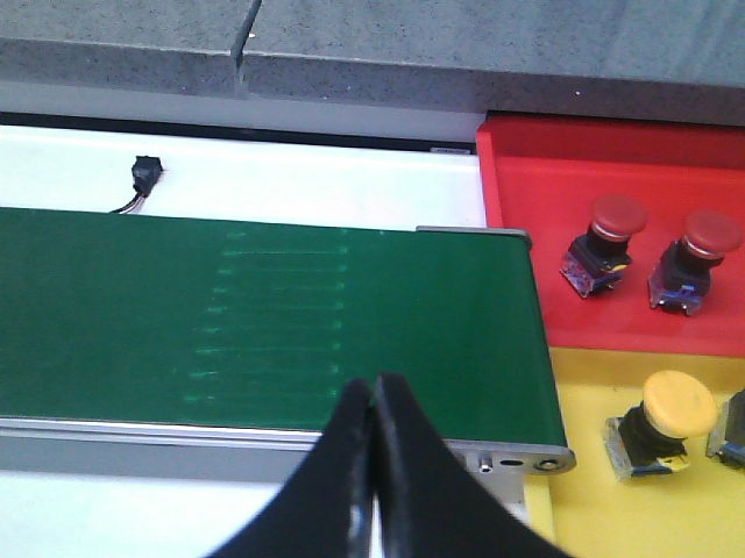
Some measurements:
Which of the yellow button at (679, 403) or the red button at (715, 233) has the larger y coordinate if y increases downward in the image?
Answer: The yellow button
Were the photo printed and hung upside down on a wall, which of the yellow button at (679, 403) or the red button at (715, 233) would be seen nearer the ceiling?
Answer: The yellow button
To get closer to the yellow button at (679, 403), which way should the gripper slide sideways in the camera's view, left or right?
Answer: Right
